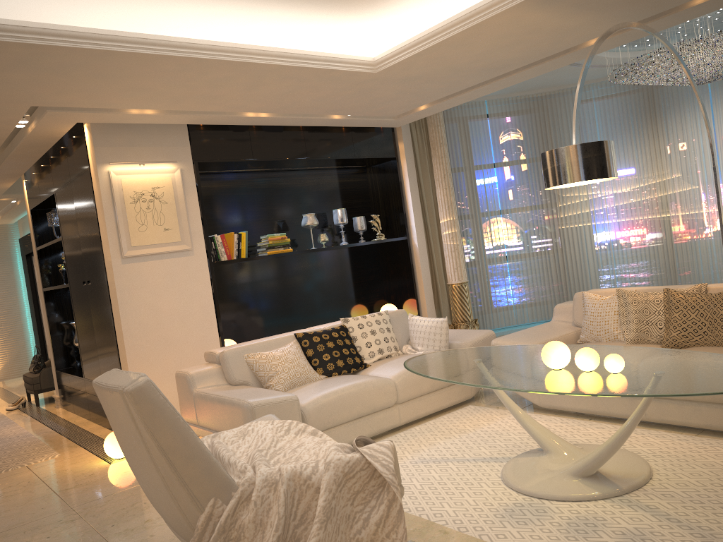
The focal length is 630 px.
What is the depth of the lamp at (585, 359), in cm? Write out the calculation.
Endpoints: (574, 359), (600, 359)
Actual size ≈ 12.4 cm
Apparent size = 600 - 574 = 26 px
Distance from the camera = focal length * actual size / apparent size = 630 * 12.4 / 26 = 300.5 cm
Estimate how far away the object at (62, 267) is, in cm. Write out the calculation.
Endpoints: (60, 252), (63, 284)
Actual size ≈ 35.4 cm
Apparent size = sqrt((63 - 60)^2 + (284 - 252)^2) = 32 px
Distance from the camera = focal length * actual size / apparent size = 630 * 35.4 / 32 = 696.9 cm
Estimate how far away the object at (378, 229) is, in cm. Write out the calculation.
Endpoints: (374, 214), (379, 240)
Actual size ≈ 29.6 cm
Apparent size = sqrt((379 - 374)^2 + (240 - 214)^2) = 26 px
Distance from the camera = focal length * actual size / apparent size = 630 * 29.6 / 26 = 717.2 cm
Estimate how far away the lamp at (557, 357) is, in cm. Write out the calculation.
Endpoints: (540, 354), (571, 354)
Actual size ≈ 15.4 cm
Apparent size = 571 - 540 = 31 px
Distance from the camera = focal length * actual size / apparent size = 630 * 15.4 / 31 = 313.0 cm
